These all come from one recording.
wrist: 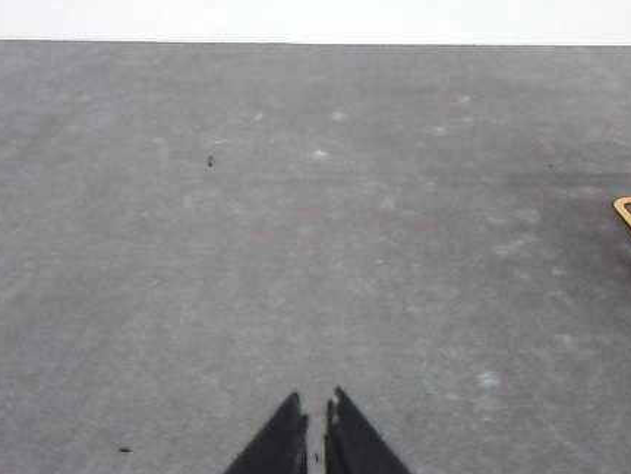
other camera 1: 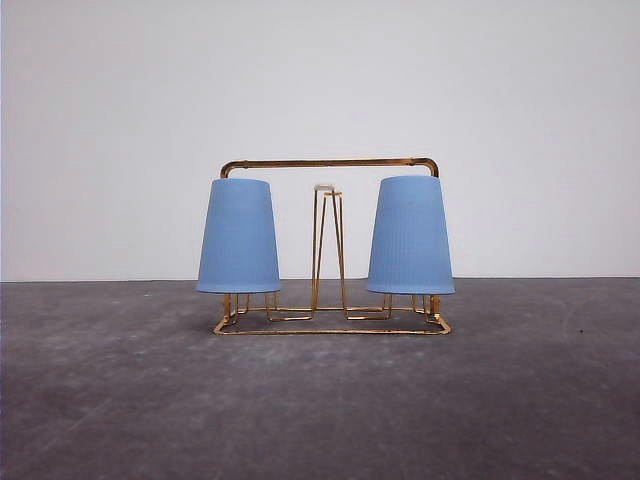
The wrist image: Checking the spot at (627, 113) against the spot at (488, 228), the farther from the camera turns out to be the spot at (627, 113).
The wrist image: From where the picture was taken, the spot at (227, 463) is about 245 mm away.
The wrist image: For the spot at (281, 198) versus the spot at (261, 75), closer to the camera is the spot at (281, 198).
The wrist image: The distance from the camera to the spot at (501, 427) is 262 mm.
